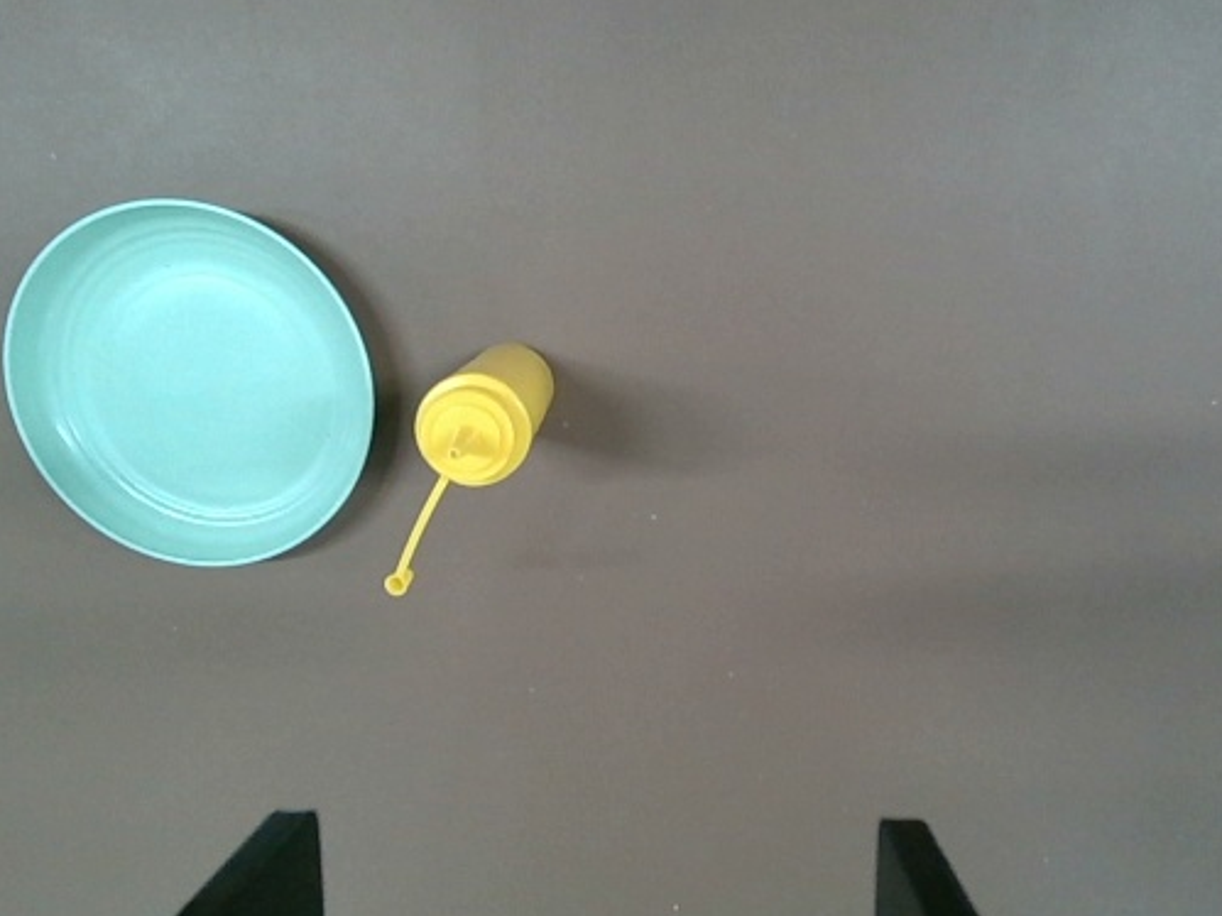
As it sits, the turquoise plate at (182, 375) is 0.9 inches tall.
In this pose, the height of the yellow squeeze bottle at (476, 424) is 6.1 inches.
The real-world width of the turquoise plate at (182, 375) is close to 7.8 inches.
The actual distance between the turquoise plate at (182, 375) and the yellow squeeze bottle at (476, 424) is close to 9.6 inches.
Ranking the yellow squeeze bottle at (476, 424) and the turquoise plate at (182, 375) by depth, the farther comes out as the turquoise plate.
